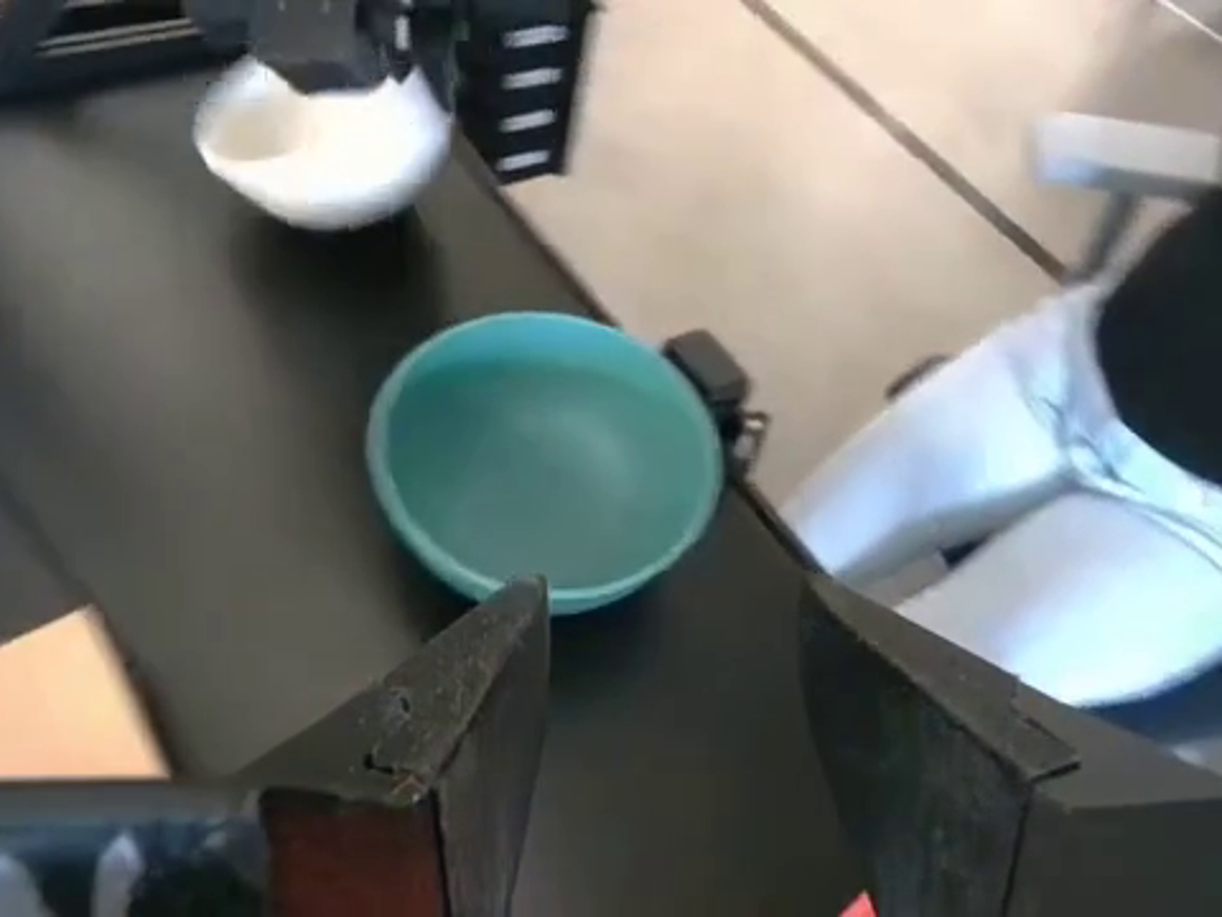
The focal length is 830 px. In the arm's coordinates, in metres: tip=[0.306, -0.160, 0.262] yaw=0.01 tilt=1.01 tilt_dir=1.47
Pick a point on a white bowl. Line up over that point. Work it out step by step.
White bowl: at (352, 161)
Where the gripper would land: below the picture
Gap right in the picture ≈ -0.117 m
Gap up in the picture ≈ 0.344 m
Picture right, in the arm's axes = (cos(yaw), sin(yaw)) = (cos(0.01), sin(0.01)) = (1.000, 0.010)
Picture up, in the arm's axes = (-sin(yaw), cos(yaw)) = (-0.010, 1.000)
Move = gap right · picture right + gap up · picture up = -0.117 · (1.000, 0.010) + 0.344 · (-0.010, 1.000) = (-0.120, 0.343) m
Goal = tip + move = (0.306, -0.160) + (-0.120, 0.343) = (0.186, 0.183) m
Distance to move = √((-0.120)² + 0.343²) = 0.363 m
Already lined up (within 0.02 m)? 0.363 ≥ 0.02, so no
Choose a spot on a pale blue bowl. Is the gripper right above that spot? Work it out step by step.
Pale blue bowl: at (546, 454)
Where the gripper would land: below the picture
Gap right in the picture ≈ -0.001 m
Gap up in the picture ≈ 0.208 m
Picture right, in the arm's axes = (cos(yaw), sin(yaw)) = (cos(0.01), sin(0.01)) = (1.000, 0.010)
Picture up, in the arm's axes = (-sin(yaw), cos(yaw)) = (-0.010, 1.000)
Move = gap right · picture right + gap up · picture up = -0.001 · (1.000, 0.010) + 0.208 · (-0.010, 1.000) = (-0.003, 0.208) m
Goal = tip + move = (0.306, -0.160) + (-0.003, 0.208) = (0.303, 0.048) m
Distance to move = √((-0.003)² + 0.208²) = 0.208 m
Lined up (within 0.02 m)? 0.208 ≥ 0.02, so no
